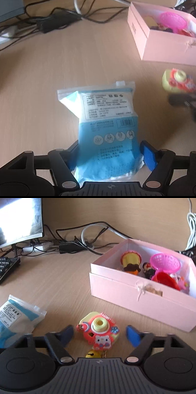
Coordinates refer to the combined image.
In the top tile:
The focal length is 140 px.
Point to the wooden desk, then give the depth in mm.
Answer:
[34,97], 212 mm

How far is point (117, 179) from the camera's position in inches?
4.46

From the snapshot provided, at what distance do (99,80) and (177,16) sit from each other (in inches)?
12.35

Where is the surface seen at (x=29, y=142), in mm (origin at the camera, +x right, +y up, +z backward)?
(-92, -56, -168)

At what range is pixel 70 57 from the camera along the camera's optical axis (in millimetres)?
268

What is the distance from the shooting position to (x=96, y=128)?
12.3cm

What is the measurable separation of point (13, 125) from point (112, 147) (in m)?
0.152

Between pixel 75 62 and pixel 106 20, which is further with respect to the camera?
pixel 106 20

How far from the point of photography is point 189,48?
22.1 cm

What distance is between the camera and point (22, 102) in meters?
0.207

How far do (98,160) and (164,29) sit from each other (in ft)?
1.093

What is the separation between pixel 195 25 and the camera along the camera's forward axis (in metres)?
0.295

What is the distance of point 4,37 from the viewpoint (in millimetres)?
339

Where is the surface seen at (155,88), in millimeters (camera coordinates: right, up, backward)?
(90, 15, -213)

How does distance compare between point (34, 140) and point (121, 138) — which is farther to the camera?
point (34, 140)

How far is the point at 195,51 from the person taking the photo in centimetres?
22.3

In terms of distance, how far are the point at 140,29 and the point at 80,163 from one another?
9.89 inches

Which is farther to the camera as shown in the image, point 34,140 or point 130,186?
point 34,140
